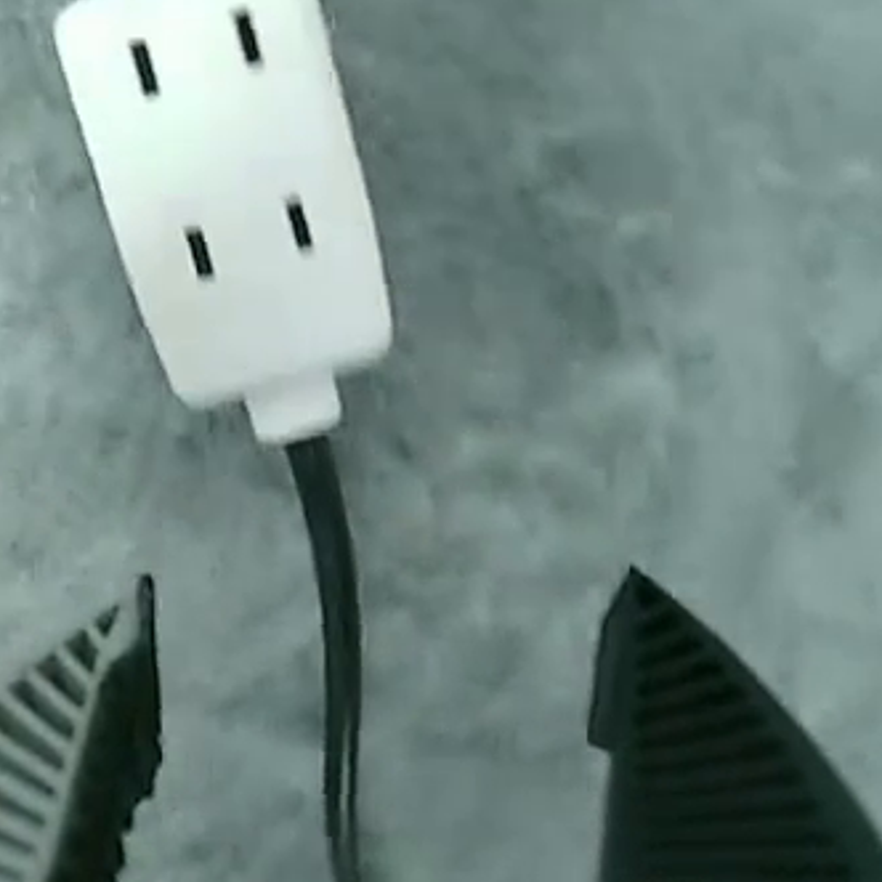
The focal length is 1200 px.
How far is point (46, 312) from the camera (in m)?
0.142
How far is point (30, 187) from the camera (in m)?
0.139
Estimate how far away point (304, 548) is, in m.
0.149
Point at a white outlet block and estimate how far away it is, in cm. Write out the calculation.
Location: (227, 174)
Edge pixels: (114, 239), (359, 168)
Size in the image = √((359 − 114)² + (239 − 168)²) = 255 px
Real size ≈ 2.7 cm
Distance from the camera = focal length × real size / size in the image = 1200 × 2.7 / 255 = 12.7 cm
